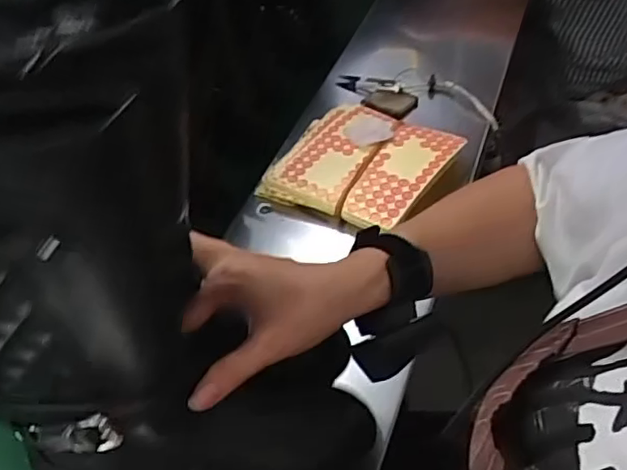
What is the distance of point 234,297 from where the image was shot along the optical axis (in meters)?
0.378

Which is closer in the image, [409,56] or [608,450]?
[608,450]

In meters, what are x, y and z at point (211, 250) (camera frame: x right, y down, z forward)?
(-0.067, 0.010, 0.402)

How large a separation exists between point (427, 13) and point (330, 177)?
0.675 metres

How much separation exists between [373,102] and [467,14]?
21.23 inches

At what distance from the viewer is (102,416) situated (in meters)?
0.343

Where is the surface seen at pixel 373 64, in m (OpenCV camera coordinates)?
(0.174, -0.498, 1.773)

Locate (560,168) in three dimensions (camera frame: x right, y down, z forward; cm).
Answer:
(18.5, -4.9, 45.5)

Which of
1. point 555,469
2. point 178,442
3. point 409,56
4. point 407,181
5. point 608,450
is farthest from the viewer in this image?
point 409,56

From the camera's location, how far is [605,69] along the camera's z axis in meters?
1.115

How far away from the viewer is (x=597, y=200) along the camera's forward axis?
406 millimetres

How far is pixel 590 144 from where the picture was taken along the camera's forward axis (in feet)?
1.456

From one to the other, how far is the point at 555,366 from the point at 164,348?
22.0 centimetres

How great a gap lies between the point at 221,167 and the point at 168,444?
0.453 metres

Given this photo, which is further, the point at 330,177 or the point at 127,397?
the point at 330,177

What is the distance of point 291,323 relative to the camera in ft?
1.233

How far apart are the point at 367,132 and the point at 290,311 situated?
0.412m

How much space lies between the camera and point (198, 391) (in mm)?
364

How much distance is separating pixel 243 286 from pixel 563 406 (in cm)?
19.1

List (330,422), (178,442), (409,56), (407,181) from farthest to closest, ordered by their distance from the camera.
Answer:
1. (409,56)
2. (407,181)
3. (330,422)
4. (178,442)

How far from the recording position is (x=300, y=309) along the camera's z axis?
1.236 ft

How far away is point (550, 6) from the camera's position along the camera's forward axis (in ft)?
3.619

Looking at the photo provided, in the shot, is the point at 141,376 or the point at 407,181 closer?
the point at 141,376
